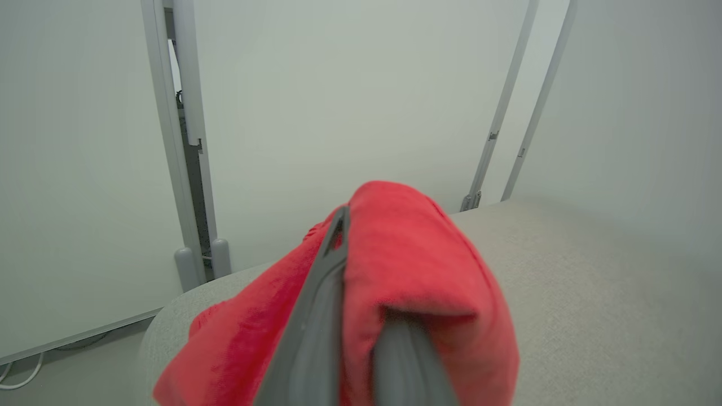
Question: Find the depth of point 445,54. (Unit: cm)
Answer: Maybe 81.6 cm.

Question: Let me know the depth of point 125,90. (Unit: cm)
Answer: That's 47.0 cm.

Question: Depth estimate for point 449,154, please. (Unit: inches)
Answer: Approximately 41.5 in.

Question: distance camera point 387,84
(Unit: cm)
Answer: Close to 75.7 cm.

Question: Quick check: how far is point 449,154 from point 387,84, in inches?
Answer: approx 16.7 in

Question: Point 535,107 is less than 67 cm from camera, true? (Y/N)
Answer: N.

